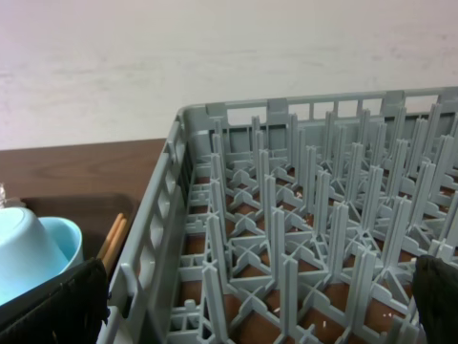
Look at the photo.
How far is it from the fingertips to the grey rack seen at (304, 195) in inches? No need to be exact. Just the number.
12
Sideways move to line up with the brown tray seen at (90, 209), please. (Unit: inches) No need to be exact. Just the number. Use signs: + is right.
-9
Along the approach direction, how far is the brown tray past the fingertips in inches? No need to be exact. Just the number.
11
